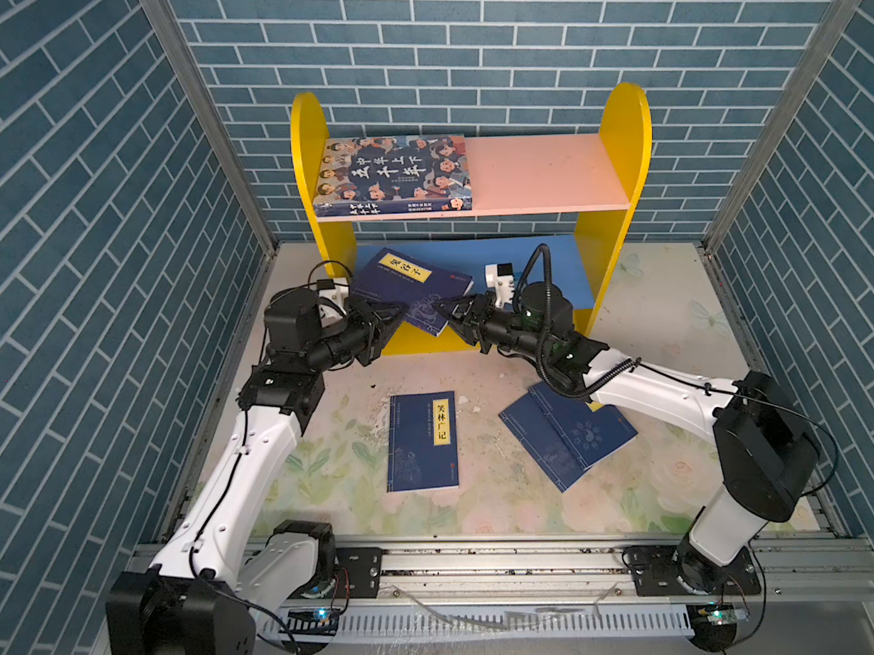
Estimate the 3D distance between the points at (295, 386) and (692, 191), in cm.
103.5
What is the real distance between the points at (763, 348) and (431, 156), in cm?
88.4
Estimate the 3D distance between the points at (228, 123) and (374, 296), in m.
0.584
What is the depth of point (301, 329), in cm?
58.3
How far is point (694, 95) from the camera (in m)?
0.969
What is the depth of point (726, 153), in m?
1.075
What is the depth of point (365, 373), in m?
0.993
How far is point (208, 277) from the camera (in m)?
1.009
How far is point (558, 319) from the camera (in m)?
0.615
